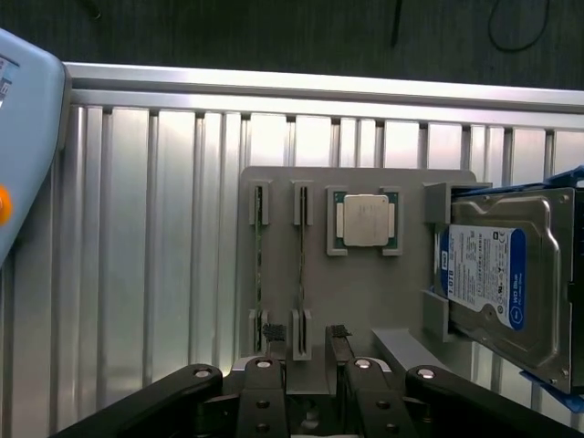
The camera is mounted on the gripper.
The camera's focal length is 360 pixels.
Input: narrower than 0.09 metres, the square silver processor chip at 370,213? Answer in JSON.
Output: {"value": true}
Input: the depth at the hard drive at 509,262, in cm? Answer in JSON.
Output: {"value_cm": 21.2}
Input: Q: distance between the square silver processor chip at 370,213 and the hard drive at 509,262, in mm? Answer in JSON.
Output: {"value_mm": 113}
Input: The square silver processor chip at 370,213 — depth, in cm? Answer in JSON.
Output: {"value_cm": 30.0}
